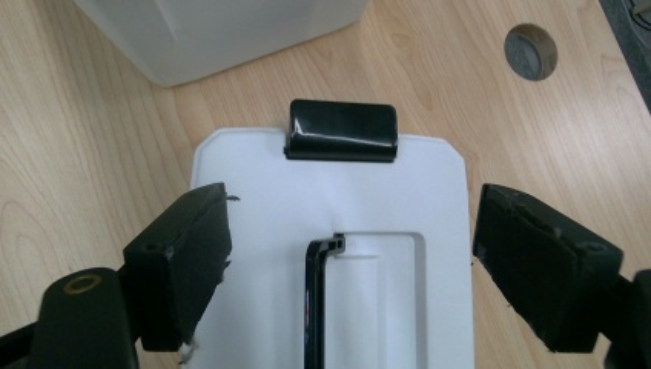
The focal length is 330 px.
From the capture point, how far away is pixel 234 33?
18.4cm

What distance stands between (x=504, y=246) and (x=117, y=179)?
219 mm

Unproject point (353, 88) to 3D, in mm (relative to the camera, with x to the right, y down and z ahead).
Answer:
(21, -70, 244)

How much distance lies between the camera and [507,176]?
25.8cm

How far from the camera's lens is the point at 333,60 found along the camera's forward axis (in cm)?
24.3

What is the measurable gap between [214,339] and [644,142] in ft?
1.207

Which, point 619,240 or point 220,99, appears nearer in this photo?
point 220,99

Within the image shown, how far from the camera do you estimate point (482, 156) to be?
256mm

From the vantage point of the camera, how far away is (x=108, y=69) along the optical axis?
21.7cm

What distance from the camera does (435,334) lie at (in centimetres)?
20.7

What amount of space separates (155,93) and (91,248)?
106 millimetres

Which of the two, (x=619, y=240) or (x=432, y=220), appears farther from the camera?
(x=619, y=240)

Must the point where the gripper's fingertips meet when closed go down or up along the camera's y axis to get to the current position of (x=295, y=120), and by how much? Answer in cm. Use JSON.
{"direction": "up", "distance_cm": 4.3}

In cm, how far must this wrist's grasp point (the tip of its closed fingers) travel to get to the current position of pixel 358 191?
9.6

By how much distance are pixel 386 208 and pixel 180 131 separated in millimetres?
143

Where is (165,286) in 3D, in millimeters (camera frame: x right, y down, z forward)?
(-32, 20, 66)

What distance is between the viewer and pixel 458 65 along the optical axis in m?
0.260

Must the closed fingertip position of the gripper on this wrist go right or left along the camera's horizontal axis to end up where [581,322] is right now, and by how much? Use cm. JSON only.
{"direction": "right", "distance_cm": 4.3}

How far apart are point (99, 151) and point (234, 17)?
0.124m

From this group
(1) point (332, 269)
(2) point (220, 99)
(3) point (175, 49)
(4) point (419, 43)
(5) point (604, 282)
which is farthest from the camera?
(4) point (419, 43)

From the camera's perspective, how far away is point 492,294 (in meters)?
0.245

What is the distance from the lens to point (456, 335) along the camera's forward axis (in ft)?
0.686

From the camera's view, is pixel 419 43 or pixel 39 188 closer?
pixel 39 188

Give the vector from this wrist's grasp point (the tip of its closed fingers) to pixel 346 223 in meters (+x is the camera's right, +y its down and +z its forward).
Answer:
(0.004, 0.018, 0.091)

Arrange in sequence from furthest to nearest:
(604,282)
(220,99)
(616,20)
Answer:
(616,20) > (220,99) > (604,282)

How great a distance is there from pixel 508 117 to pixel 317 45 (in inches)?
6.31

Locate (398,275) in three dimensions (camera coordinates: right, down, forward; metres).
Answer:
(0.047, 0.058, 0.211)
